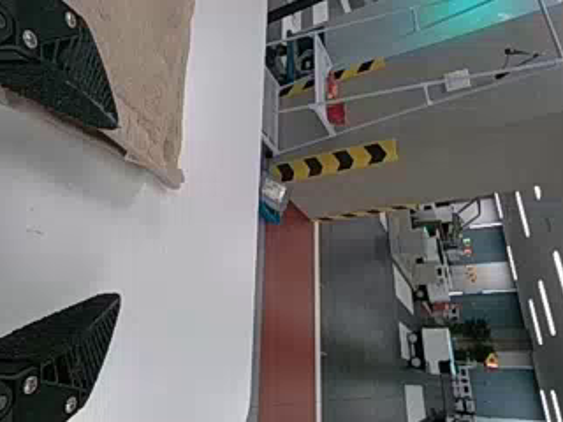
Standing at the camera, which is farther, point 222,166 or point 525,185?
point 525,185

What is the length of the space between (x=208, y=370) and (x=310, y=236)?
2824mm

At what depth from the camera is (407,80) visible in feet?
7.458

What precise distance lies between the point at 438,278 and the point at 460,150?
6792 mm

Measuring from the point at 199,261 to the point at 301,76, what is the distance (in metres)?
2.558

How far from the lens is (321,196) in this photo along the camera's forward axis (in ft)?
8.747

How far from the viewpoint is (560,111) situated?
1830 millimetres

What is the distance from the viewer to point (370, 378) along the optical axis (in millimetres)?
4109

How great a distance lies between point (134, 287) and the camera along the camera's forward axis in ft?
0.925

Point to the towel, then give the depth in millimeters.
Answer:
(150,80), 321 millimeters

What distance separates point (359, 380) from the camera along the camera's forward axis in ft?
12.304

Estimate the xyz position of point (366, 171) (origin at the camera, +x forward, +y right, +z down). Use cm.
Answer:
(235.4, 51.7, -24.2)

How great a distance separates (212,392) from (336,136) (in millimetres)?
2102

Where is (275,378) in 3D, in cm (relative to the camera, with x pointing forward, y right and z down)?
(224.1, -3.8, 98.6)

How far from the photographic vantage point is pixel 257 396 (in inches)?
79.71

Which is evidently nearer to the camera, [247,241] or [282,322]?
[247,241]

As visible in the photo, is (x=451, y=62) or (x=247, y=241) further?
(x=451, y=62)

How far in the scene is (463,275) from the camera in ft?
39.709
